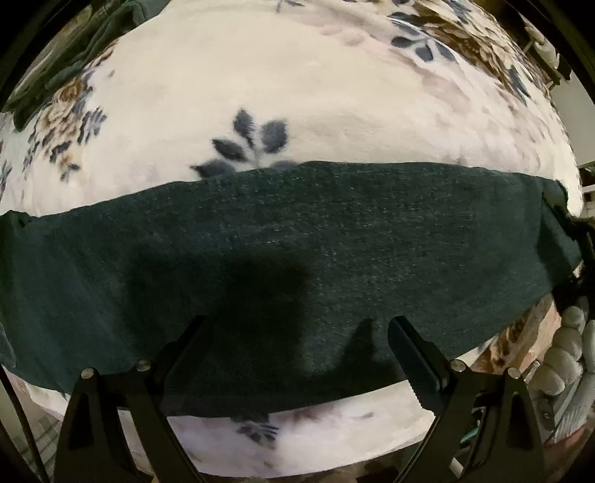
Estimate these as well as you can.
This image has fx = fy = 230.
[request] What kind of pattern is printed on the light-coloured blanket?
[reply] It has a print of flowers and leaves.
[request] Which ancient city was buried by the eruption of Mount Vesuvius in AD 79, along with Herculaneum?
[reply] Pompeii
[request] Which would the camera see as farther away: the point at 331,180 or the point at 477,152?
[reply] For the point at 331,180 versus the point at 477,152, the deeper object is the point at 477,152.
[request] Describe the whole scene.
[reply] A wide-angle view looks down on a length of dark cloth lying across a pale blanket printed with flowers and leaves. Black gripper parts reach in from the bottom, and their shadows fall on the cloth. At the right edge there are more black mechanical parts and something with pale, rounded finger-like segments.
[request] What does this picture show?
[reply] It shows a dark piece of fabric spread over a pale floral blanket, with black gripper parts in the foreground.
